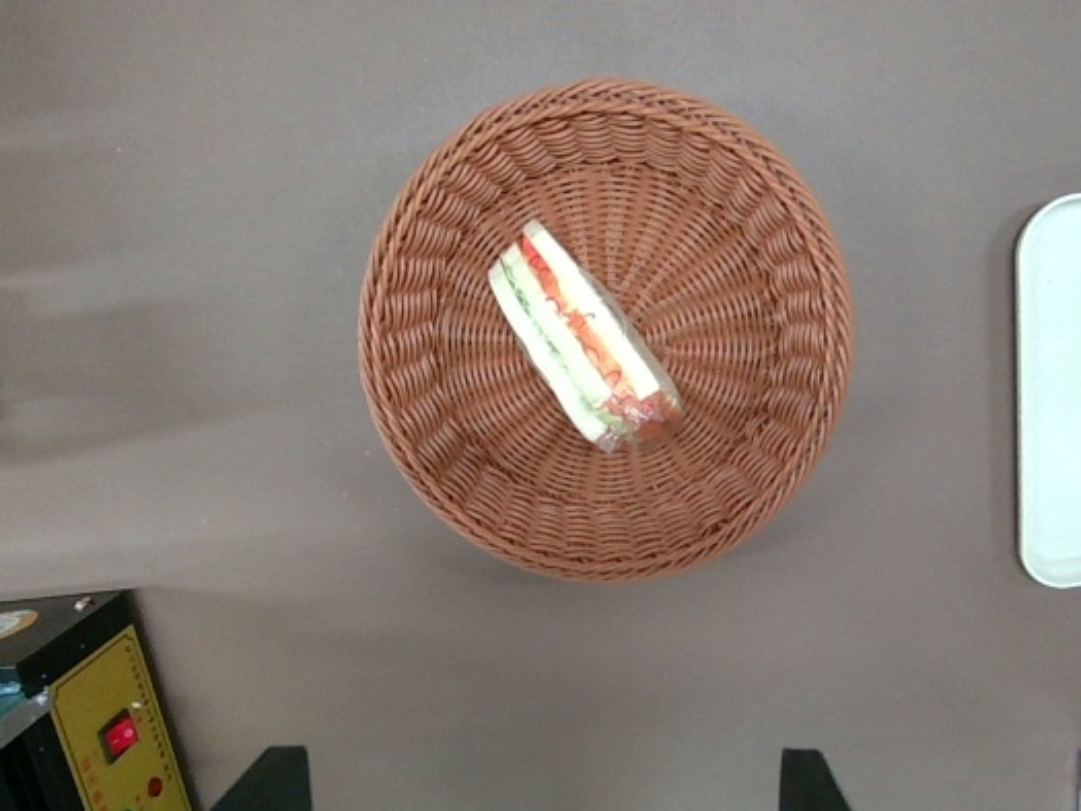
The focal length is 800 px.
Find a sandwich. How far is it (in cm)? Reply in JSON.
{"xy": [583, 342], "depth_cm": 42.7}
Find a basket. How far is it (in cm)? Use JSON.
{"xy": [421, 412], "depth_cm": 50.5}
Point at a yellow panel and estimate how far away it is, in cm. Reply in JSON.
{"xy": [108, 707], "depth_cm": 53.8}
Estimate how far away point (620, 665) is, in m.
0.596
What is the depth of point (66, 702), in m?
0.499
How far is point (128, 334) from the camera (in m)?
0.526
